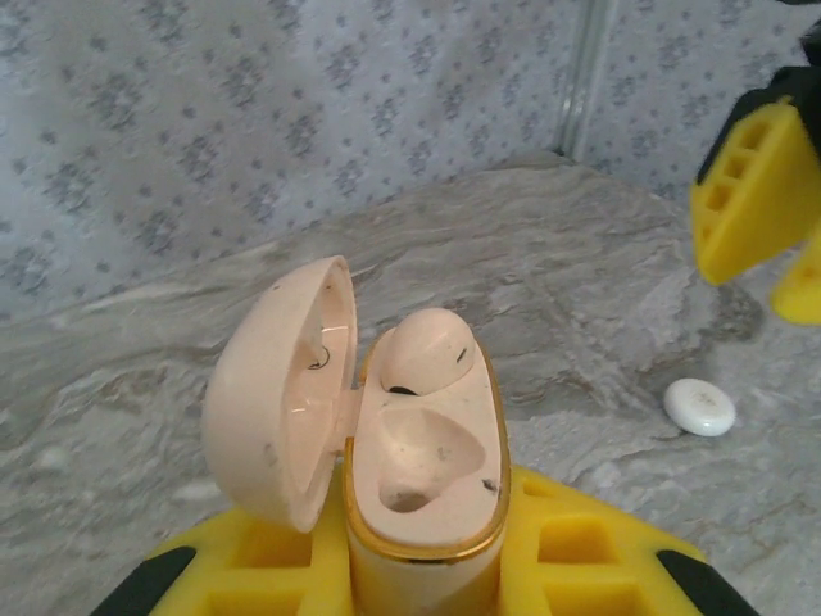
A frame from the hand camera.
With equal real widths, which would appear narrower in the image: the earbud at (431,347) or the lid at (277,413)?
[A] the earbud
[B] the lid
A
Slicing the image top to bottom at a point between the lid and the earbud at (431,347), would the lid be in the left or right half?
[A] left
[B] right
A
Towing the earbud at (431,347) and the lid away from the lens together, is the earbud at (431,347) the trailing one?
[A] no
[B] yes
A
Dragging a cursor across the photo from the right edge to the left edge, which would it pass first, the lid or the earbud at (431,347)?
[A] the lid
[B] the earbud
B
